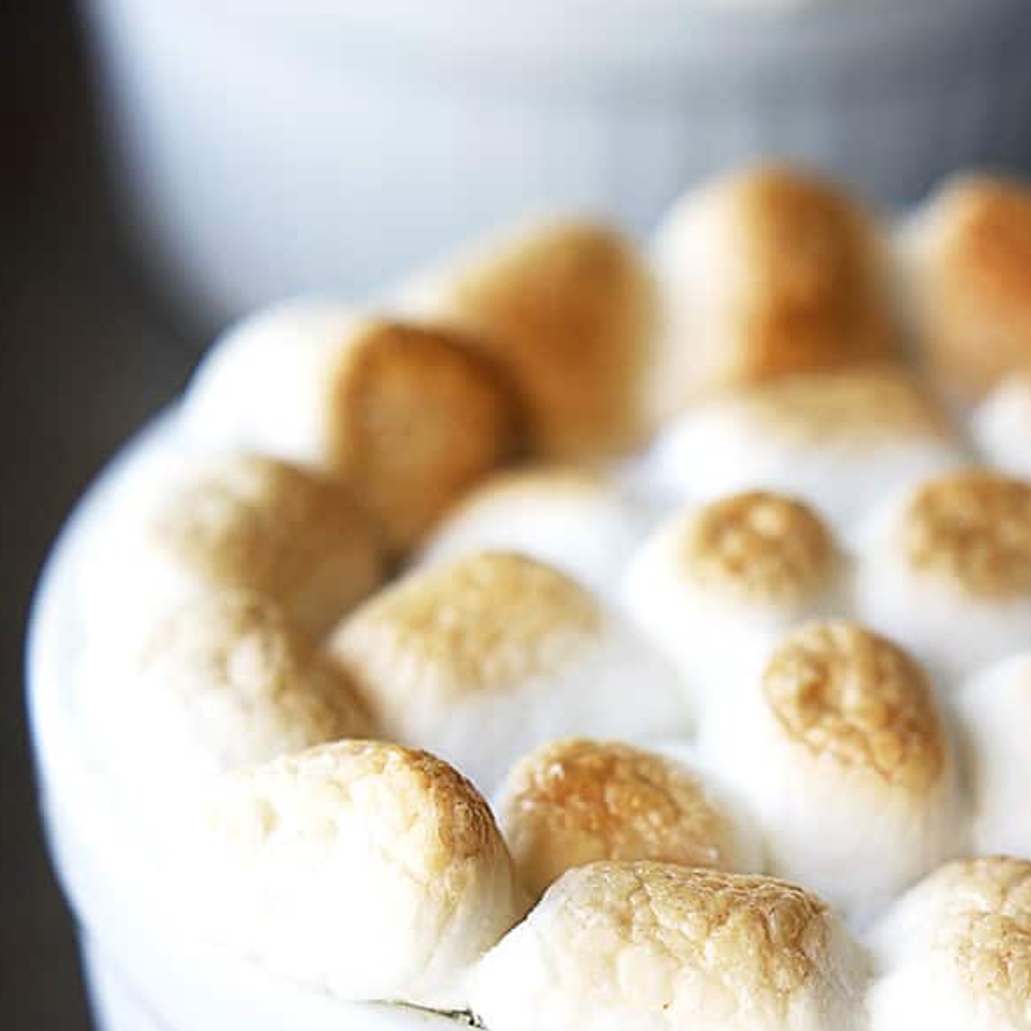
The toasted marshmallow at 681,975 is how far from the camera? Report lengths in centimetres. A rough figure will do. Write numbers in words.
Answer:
twenty-one centimetres
